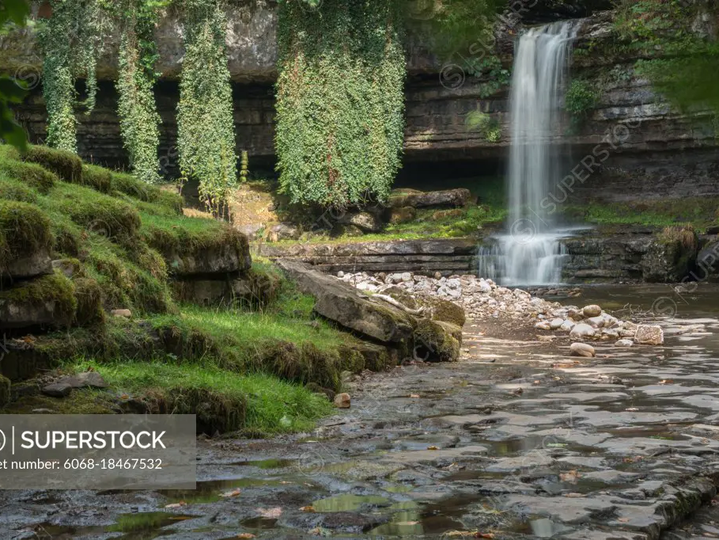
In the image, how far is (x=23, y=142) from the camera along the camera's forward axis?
1.77 meters

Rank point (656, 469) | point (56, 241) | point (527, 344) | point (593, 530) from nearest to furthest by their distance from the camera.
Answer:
point (593, 530) → point (656, 469) → point (56, 241) → point (527, 344)

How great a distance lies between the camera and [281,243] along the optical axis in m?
24.3

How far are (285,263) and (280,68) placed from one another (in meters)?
15.3

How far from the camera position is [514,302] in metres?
16.7

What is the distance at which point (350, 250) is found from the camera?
887 inches

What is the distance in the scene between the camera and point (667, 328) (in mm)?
13486

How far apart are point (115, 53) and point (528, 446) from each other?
2328 centimetres

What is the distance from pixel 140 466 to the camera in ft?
16.7

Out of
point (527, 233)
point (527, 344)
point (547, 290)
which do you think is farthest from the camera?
point (527, 233)

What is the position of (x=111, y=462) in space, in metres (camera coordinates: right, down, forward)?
(-1.54, 1.19, 5.08)

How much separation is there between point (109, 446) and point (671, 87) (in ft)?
16.2

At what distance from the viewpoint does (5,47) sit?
26.0m

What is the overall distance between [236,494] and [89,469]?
1081 mm

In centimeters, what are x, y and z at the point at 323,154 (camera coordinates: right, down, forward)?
(-113, -369, 2605)

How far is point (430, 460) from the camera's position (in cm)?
523

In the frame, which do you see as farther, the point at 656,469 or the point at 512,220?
the point at 512,220

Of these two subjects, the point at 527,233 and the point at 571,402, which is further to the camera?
the point at 527,233

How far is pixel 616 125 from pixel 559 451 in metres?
22.8

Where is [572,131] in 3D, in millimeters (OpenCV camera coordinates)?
(6951, -4509, 26621)

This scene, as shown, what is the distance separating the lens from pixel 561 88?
26485mm

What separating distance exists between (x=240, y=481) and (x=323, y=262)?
17.8 m

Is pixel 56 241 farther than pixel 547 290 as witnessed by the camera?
No
